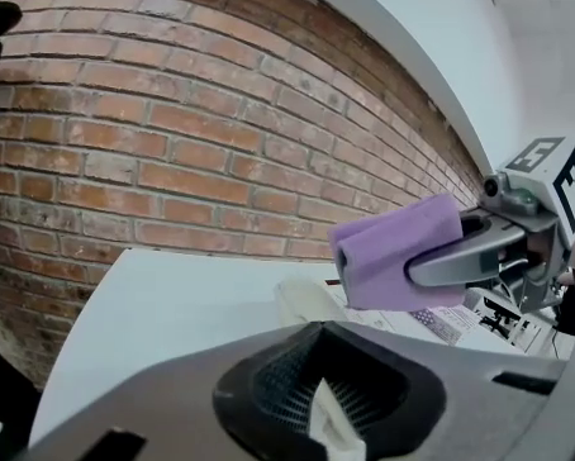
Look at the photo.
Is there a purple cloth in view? yep
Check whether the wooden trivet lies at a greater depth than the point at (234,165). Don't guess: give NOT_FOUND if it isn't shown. NOT_FOUND
